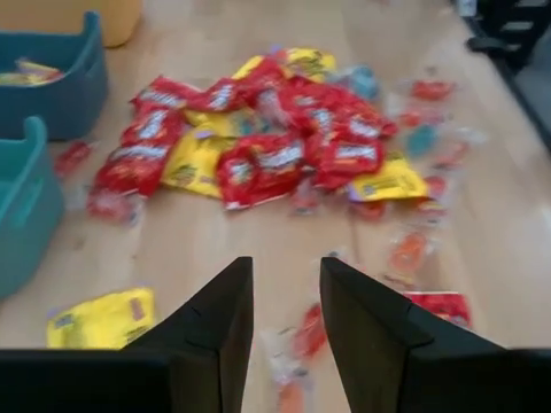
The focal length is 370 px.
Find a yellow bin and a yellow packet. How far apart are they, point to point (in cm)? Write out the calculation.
Yellow bin: pixel (53, 16), depth ≈ 45.3 cm
Yellow packet: pixel (107, 321), depth ≈ 27.3 cm
Gap in the image plane ≈ 35.1 cm
Depth gap = 45.3 − 27.3 = 18.0 cm
Distance = √(gap in the image plane² + depth gap²) = √(35.1² + 18.0²) = 39.4 cm
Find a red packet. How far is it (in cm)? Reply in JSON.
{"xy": [445, 304], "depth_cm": 28.6}
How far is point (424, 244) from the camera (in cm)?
32.3
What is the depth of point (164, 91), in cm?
43.1
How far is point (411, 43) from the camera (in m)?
0.53
